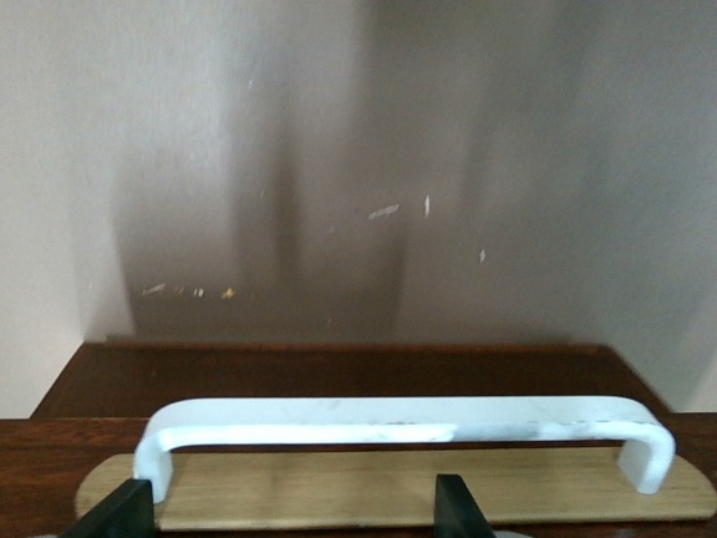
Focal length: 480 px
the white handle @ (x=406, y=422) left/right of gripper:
Right
